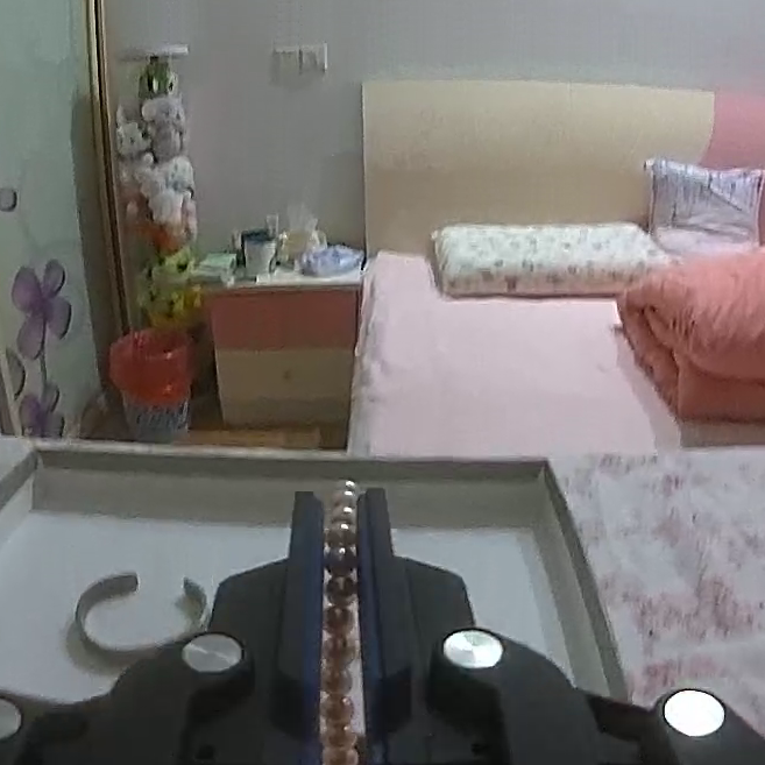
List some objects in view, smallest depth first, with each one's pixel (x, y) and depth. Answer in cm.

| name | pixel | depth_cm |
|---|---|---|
| white floral pillow | [600, 260] | 181.9 |
| red trash bin | [151, 369] | 205.4 |
| nightstand | [284, 344] | 210.2 |

